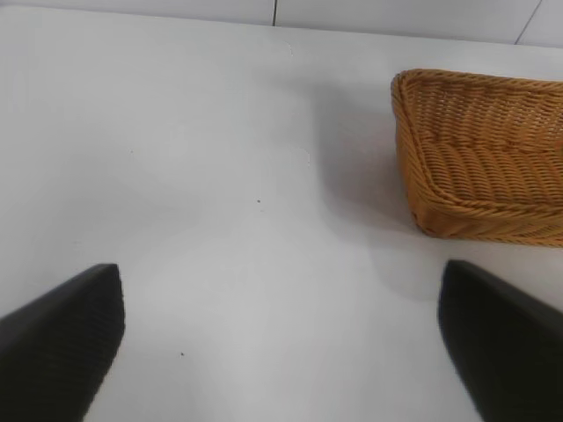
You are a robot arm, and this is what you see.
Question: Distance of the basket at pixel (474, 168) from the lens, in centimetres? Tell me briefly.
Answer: Close to 51.4 cm.

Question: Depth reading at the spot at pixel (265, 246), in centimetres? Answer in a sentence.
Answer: I'd say 43.5 cm.

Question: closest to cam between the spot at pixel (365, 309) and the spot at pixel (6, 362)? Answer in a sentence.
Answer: I'd say the spot at pixel (6, 362).

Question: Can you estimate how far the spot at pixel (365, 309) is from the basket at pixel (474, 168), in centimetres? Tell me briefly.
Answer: About 22.3 cm.

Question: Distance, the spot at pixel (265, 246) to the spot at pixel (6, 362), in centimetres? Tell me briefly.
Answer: 36.2 cm or so.

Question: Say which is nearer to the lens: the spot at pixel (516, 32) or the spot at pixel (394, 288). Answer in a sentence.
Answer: The spot at pixel (394, 288) is closer to the camera.

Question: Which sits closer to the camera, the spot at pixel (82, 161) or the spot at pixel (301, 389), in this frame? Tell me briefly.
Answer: The spot at pixel (301, 389).

